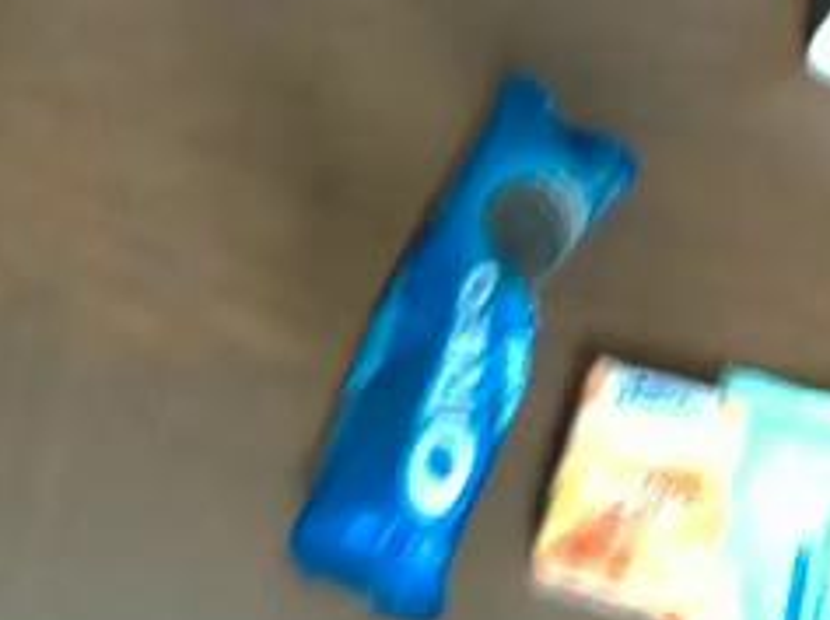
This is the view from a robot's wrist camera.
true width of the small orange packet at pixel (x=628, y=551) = 5 cm
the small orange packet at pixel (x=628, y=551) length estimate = 8 cm
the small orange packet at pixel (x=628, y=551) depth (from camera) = 36 cm
